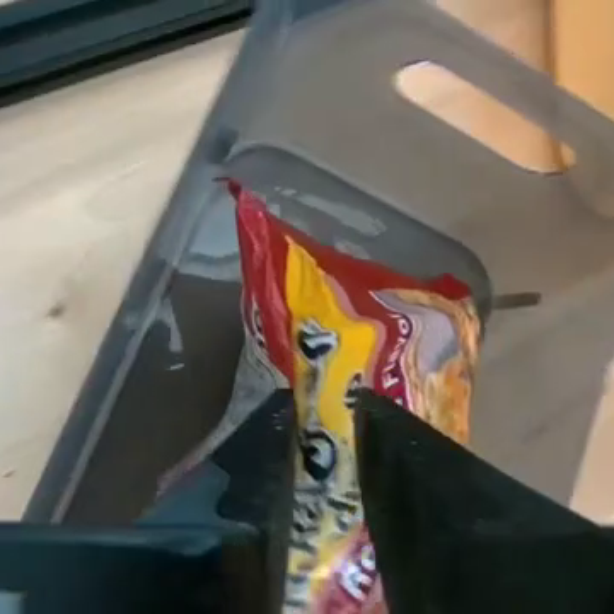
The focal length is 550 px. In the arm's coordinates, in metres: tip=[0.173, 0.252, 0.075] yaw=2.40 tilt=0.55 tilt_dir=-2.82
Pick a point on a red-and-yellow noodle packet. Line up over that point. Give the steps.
Red-and-yellow noodle packet: at (355, 326)
Going straight down, the gripper lands at: (233, 399)
Gap right in the image ≈ 0.007 m
Gap up in the image ≈ 0.016 m
Image right, in the arm's axes = (cos(yaw), sin(yaw)) = (cos(2.40), sin(2.40)) = (-0.737, 0.675)
Image up, in the arm's axes = (-sin(yaw), cos(yaw)) = (-0.675, -0.737)
Move = gap right × image right + gap up × image up = 0.007 × (-0.737, 0.675) + 0.016 × (-0.675, -0.737) = (-0.016, -0.007) m
Target = tip + move = (0.173, 0.252) + (-0.016, -0.007) = (0.157, 0.245) m
Length of the move = √((-0.016)² + (-0.007)²) = 0.017 m
Lined up to begin with (within 0.02 m)? 0.017 < 0.02, so yes
